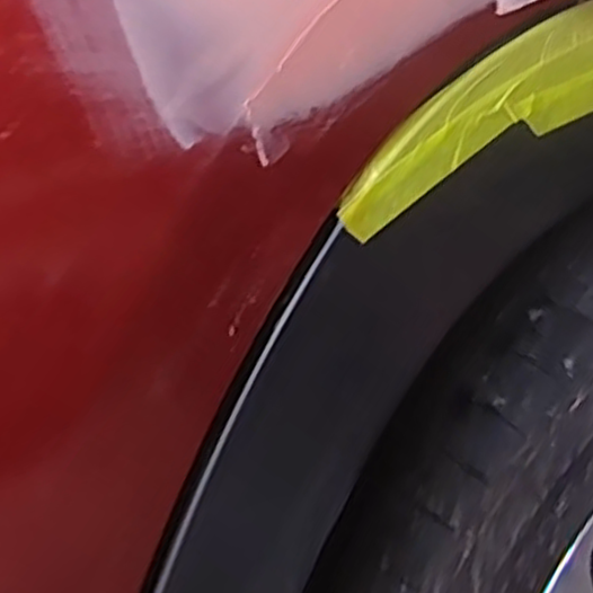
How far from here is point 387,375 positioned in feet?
1.514

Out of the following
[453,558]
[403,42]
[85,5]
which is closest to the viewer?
[85,5]

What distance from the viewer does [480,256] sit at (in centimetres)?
49.1

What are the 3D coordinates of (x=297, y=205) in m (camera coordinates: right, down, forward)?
(0.001, -0.077, 0.681)

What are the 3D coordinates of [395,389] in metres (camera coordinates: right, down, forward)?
(0.056, 0.050, 0.459)

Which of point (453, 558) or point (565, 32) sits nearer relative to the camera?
point (565, 32)

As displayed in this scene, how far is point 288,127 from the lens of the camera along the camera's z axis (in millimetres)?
293

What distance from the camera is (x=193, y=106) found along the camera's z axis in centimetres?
27.8

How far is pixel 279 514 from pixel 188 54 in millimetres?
219

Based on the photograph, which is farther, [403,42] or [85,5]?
[403,42]

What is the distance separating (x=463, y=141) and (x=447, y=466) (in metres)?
0.205

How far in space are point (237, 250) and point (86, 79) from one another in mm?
416

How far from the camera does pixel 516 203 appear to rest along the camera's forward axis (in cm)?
49.2

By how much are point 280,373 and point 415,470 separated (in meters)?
0.103

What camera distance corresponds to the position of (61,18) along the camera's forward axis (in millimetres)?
257

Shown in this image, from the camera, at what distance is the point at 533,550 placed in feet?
1.490

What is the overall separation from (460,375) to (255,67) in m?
0.262

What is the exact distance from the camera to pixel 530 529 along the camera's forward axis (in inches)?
17.65

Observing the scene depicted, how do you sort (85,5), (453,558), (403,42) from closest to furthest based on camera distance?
1. (85,5)
2. (403,42)
3. (453,558)

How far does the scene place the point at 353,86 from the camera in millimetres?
293

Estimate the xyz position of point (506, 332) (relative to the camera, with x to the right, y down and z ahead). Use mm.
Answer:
(124, 21, 471)

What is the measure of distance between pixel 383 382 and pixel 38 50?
0.269 metres

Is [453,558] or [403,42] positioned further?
[453,558]
